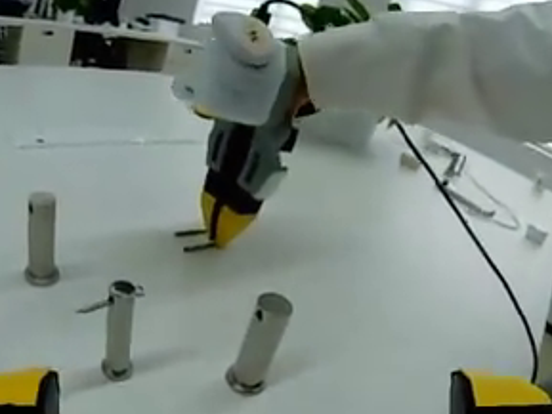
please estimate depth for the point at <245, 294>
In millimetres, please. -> Its depth is about 318 mm.
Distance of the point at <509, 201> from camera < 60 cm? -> No
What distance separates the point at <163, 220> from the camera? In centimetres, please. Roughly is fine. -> Its depth is about 39 cm.
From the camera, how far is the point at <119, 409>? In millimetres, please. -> Approximately 186 mm.
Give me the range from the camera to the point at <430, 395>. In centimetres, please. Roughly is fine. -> It's about 26 cm away.
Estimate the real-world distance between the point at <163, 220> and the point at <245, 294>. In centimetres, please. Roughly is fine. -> About 12 cm.
